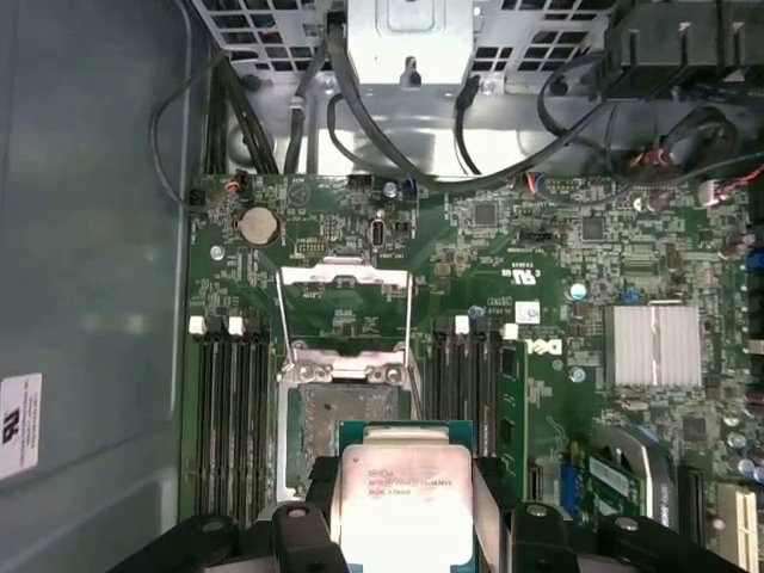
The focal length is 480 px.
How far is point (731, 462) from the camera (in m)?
0.243
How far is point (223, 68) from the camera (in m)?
0.266
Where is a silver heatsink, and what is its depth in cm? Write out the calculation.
Position in the image: (651, 346)
Edges: (606, 347), (700, 344)
Span in pixels = sqrt((700 - 606)**2 + (347 - 344)**2) = 94 px
Actual span ~ 4.6 cm
Depth = focal length * actual span / span in pixels = 480 * 4.6 / 94 = 23.5 cm
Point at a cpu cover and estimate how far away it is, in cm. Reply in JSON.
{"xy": [344, 306], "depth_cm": 25.5}
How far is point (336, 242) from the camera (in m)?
0.258
